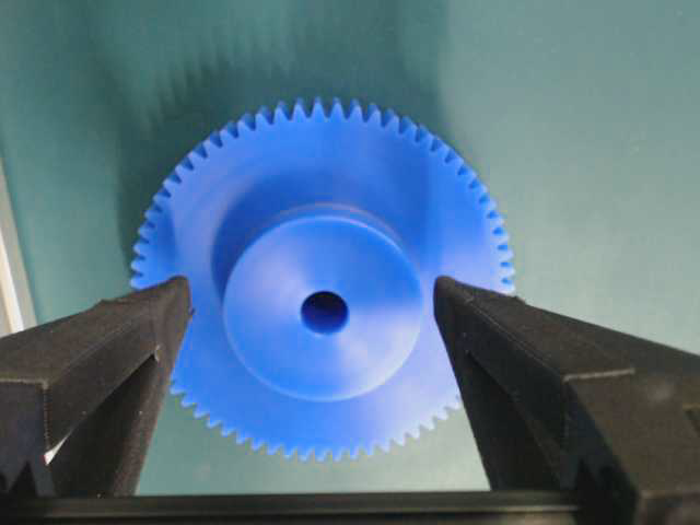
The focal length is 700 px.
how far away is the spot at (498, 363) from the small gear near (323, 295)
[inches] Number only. 2.8
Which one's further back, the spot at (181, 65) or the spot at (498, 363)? spot at (181, 65)
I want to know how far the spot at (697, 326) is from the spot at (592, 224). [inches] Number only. 1.9
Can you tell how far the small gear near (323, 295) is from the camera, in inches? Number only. 7.4
